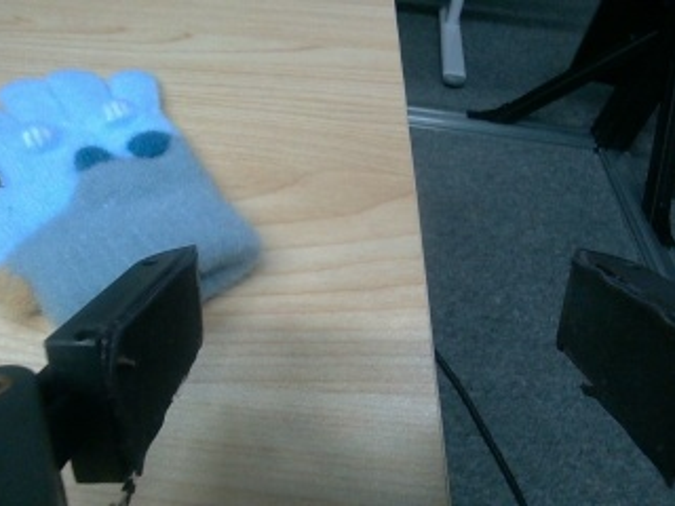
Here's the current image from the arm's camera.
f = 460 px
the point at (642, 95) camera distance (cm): 109
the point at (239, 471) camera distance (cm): 11
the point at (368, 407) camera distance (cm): 12
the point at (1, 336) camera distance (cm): 12
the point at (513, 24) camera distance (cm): 170
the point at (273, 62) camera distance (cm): 22
